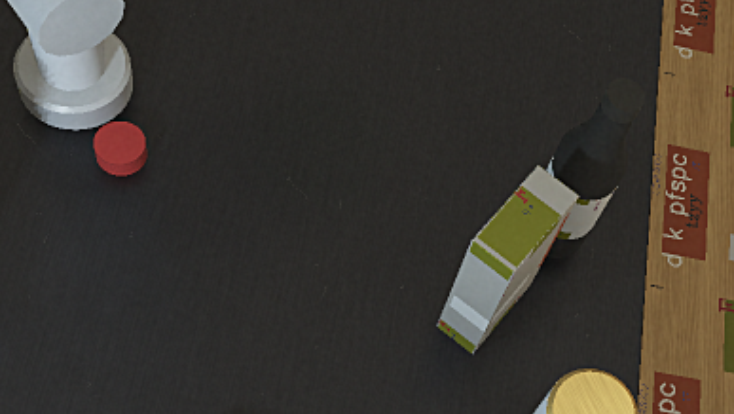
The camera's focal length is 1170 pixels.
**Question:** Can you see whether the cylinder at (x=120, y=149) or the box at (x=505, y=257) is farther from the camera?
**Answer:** cylinder

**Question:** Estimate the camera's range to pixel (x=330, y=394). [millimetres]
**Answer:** 994

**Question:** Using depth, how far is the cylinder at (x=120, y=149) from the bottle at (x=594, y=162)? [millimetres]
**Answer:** 413

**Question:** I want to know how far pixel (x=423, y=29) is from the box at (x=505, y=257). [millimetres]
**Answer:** 374

